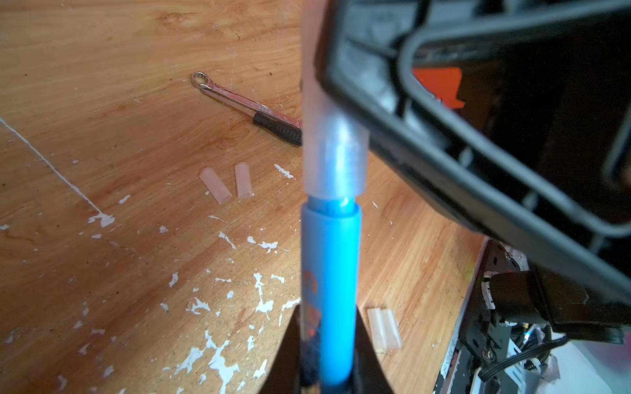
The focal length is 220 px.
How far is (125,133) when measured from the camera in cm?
22.8

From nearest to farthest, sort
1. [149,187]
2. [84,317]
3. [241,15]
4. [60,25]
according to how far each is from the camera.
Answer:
[84,317], [149,187], [60,25], [241,15]

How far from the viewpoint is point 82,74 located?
23.4 centimetres

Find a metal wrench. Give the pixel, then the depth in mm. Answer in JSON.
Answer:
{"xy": [246, 106], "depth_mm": 299}

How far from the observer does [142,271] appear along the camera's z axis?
0.622 ft

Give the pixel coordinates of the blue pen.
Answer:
(329, 272)

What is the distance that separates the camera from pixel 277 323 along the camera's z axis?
0.215 m

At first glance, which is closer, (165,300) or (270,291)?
(165,300)

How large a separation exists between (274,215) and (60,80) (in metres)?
0.249

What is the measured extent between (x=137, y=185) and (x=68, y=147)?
0.065 metres

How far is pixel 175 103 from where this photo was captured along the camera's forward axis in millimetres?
263

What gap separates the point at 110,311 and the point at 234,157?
16.7 centimetres

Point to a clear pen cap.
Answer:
(337,160)

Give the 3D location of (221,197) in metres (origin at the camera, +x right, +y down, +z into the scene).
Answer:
(-0.105, 0.008, 0.232)

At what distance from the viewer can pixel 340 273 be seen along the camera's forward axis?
5.5 centimetres

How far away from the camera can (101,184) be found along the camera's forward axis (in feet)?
0.663

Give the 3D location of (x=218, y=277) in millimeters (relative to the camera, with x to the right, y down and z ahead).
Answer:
(-98, 78, 210)

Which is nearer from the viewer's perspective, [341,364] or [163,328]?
[341,364]

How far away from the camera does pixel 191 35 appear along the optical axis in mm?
312

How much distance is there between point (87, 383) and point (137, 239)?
9.5cm
